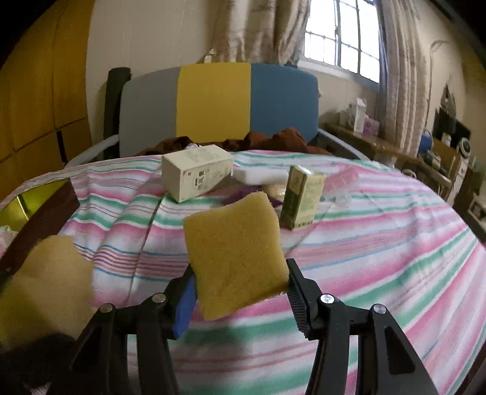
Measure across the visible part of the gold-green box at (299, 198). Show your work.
True size: about 4.2 cm
Endpoints: (284, 195), (319, 202)
Size in the image = sqrt((319 - 284)^2 + (202 - 195)^2) = 36 px
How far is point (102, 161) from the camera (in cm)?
40.7
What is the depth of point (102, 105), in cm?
94.0
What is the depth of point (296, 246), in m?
0.194
